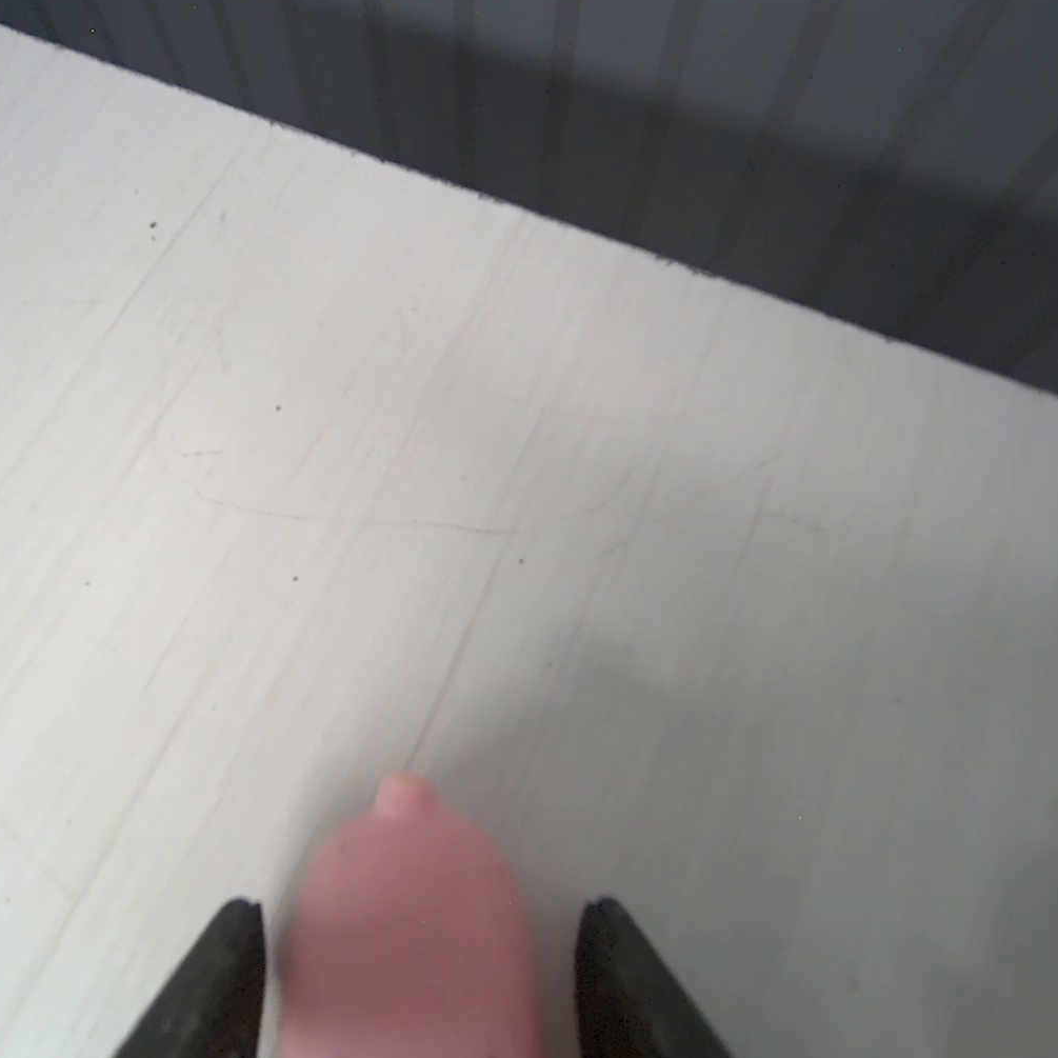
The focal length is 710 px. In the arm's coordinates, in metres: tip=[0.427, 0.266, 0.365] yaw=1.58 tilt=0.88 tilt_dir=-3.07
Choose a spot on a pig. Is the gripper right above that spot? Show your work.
Pig: pixel (411, 991)
Going straight down, the gripper lands at: (415, 940)
Gap right in the picture ~ 0.001 m
Gap up in the picture ~ -0.003 m
Picture right, in the arm's axes = (cos(yaw), sin(yaw)) = (cos(1.58), sin(1.58)) = (-0.009, 1.000)
Picture up, in the arm's axes = (-sin(yaw), cos(yaw)) = (-1.000, -0.009)
Move = gap right * picture right + gap up * picture up = 0.001 * (-0.009, 1.000) + (-0.003) * (-1.000, -0.009) = (0.003, 0.001) m
Target = tip + move = (0.427, 0.266) + (0.003, 0.001) = (0.430, 0.267) m
Length of the move = sqrt(0.003**2 + 0.001**2) = 0.003 m
Lined up (within 0.02 m)? 0.003 < 0.02, so yes
